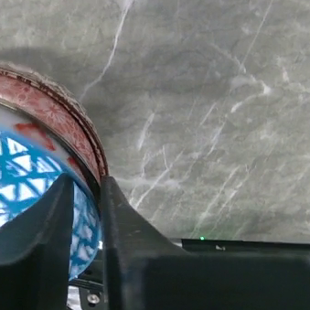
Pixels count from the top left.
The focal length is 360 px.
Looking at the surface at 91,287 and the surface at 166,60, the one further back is the surface at 91,287.
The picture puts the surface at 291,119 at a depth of 9 in.
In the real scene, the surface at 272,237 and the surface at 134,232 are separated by 8 in, point to point.
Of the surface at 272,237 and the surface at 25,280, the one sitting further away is the surface at 272,237.
